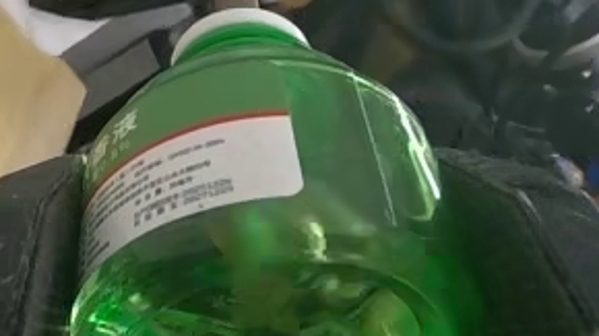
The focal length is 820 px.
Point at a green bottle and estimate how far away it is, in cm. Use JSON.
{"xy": [261, 258], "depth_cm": 7.2}
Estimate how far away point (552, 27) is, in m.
0.361
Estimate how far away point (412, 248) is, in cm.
7.3
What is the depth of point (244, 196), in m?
0.072
